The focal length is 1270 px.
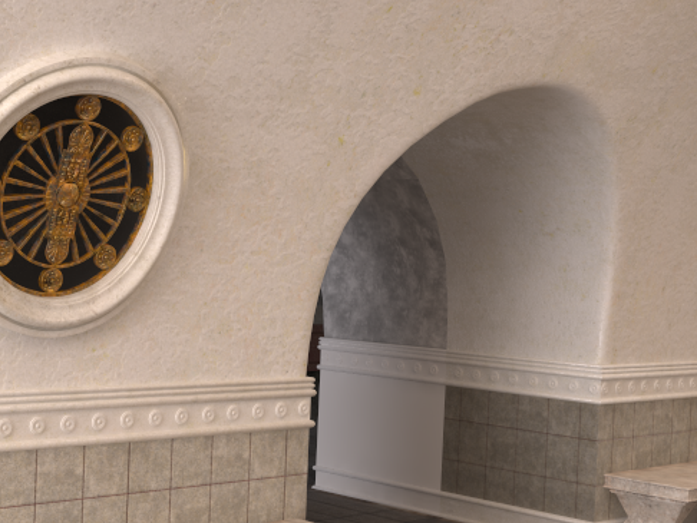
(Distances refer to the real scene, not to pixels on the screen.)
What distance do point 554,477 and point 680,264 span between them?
172 cm

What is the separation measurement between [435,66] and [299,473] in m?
2.18

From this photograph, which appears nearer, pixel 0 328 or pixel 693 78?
pixel 0 328

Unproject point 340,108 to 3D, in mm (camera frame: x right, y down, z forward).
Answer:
(-42, -739, 6183)

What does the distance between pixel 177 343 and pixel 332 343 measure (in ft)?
14.3

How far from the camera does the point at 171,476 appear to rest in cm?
593

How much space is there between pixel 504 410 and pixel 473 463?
0.47 metres

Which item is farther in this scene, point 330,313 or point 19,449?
point 330,313

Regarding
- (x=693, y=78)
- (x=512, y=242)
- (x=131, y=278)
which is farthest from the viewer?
(x=512, y=242)

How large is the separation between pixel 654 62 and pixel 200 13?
3.27 m

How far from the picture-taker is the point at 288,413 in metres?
6.47

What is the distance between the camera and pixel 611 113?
7672 mm

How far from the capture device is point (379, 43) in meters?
6.09

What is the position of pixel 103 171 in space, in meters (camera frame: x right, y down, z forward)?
(-1.04, -0.39, 5.37)

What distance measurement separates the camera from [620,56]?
7326 millimetres

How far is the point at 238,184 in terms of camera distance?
596 cm

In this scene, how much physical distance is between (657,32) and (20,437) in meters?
4.24

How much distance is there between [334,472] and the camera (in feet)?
33.2

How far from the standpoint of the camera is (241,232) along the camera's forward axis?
607 centimetres

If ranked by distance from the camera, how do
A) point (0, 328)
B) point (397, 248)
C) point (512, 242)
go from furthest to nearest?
1. point (397, 248)
2. point (512, 242)
3. point (0, 328)

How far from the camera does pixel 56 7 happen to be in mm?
4861

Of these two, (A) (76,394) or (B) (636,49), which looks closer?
(A) (76,394)

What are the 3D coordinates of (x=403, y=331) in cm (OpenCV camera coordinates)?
(41, 53, 972)
